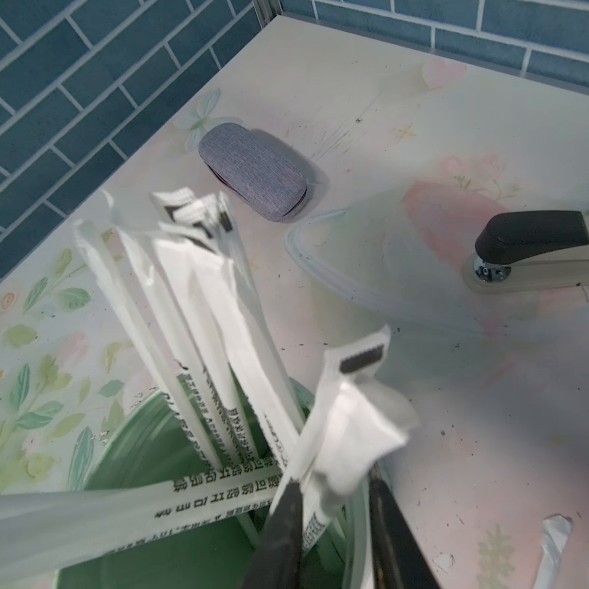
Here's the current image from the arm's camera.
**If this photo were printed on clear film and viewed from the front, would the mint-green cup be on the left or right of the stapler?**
Left.

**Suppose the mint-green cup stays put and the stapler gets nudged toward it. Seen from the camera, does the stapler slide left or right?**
Left.

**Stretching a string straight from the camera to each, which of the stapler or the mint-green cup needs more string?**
The stapler.

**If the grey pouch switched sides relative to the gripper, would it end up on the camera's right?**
Yes.

